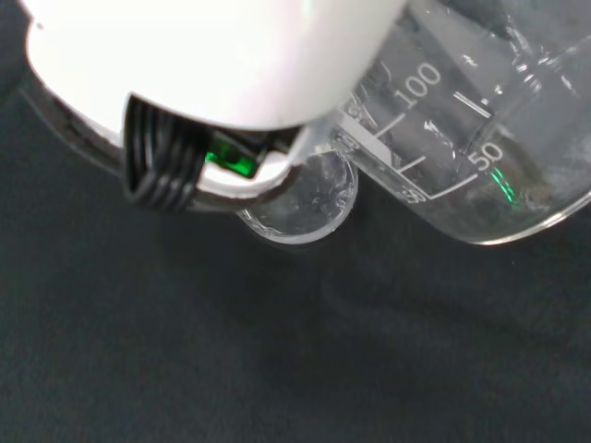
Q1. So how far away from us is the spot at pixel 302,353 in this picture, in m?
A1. 0.264 m

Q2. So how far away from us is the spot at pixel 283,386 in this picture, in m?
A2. 0.261 m

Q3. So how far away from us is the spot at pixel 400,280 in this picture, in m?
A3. 0.266 m

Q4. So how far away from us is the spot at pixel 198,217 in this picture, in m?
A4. 0.299 m

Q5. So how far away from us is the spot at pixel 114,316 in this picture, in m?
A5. 0.290 m

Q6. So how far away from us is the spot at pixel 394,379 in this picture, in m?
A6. 0.252 m

